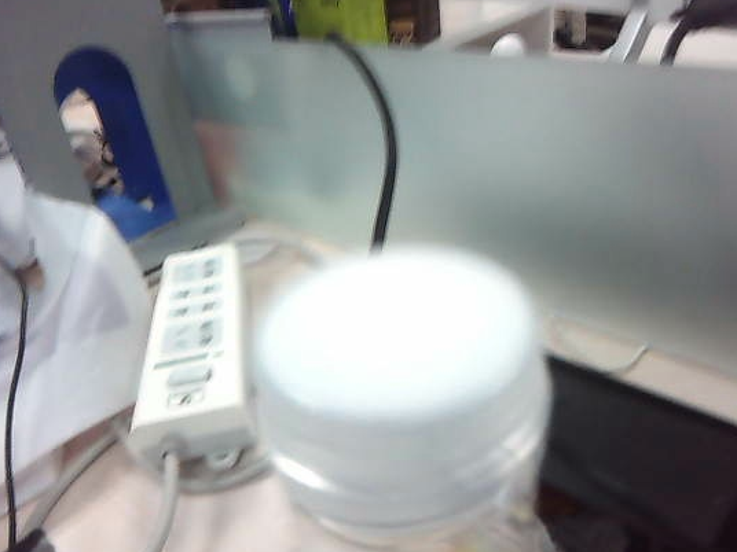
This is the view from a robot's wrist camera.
Operator: Depth to the point at (378, 6), please. Answer in a sentence.
Robot: The distance from the camera to the point at (378, 6) comes out to 687mm.
Operator: How far is the point at (231, 530) from me, looking through this camera? Answer in a sentence.
Robot: Seen from the camera, the point at (231, 530) lies at a depth of 290mm.
Operator: How far does the camera sit from the point at (732, 202)? Tell me briefly.
Robot: The point at (732, 202) sits 298mm from the camera.
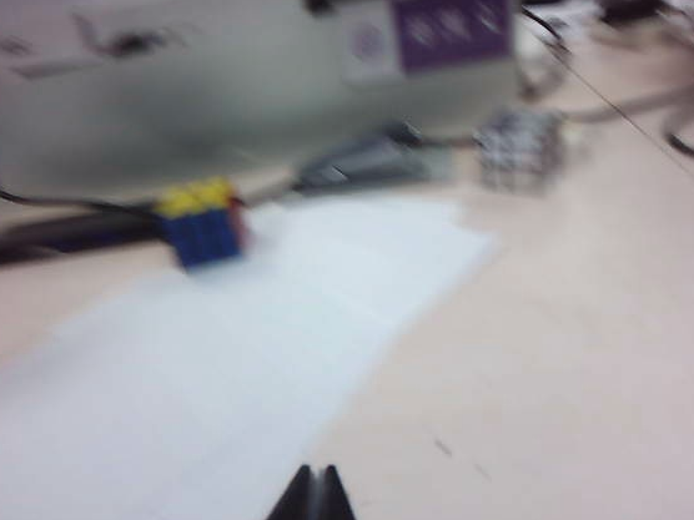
Operator: Depth to the point at (231, 370), please. Answer in a sentence.
Robot: The distance from the camera to the point at (231, 370) comes out to 379mm.
Operator: How far is the point at (439, 377) from me, looking through this camera? Answer in a sentence.
Robot: Seen from the camera, the point at (439, 377) lies at a depth of 330mm.
Operator: How far does the camera sit from the point at (362, 213)? Tell me briefly.
Robot: The point at (362, 213) sits 534mm from the camera.
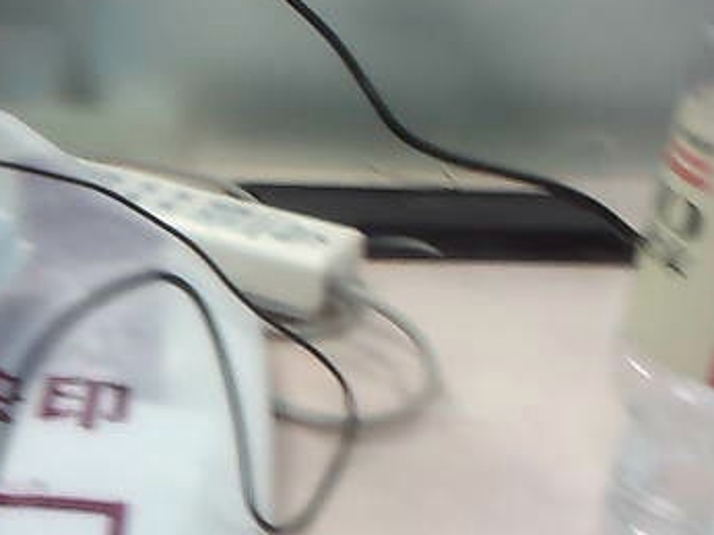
Operator: Depth to the point at (634, 201), please. Answer in a sentence.
Robot: The distance from the camera to the point at (634, 201) comes out to 715mm.
Operator: How far is the point at (603, 259) from me, looking through this camera? Answer in a sentence.
Robot: Seen from the camera, the point at (603, 259) lies at a depth of 612mm.
Operator: How far does the camera sit from the point at (201, 356)? Tell me briefly.
Robot: The point at (201, 356) sits 393mm from the camera.
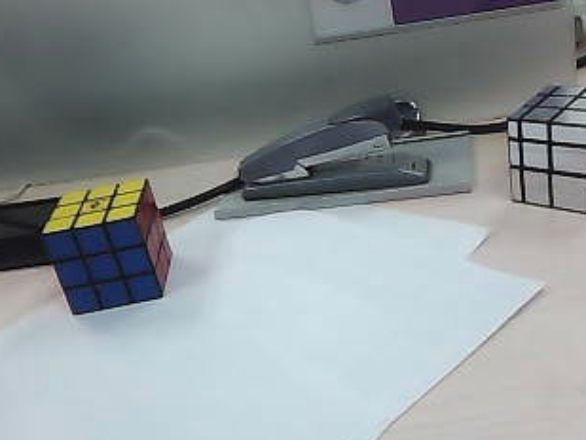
Operator: Depth to the point at (509, 258), please. Answer in a sentence.
Robot: The distance from the camera to the point at (509, 258) comes out to 484mm.
Operator: How far is the point at (279, 363) from me, looking through this camera? Answer in a sentence.
Robot: Seen from the camera, the point at (279, 363) lies at a depth of 441mm.
Operator: How far does the camera sit from the point at (19, 18)? Tell me briefly.
Robot: The point at (19, 18) sits 673mm from the camera.
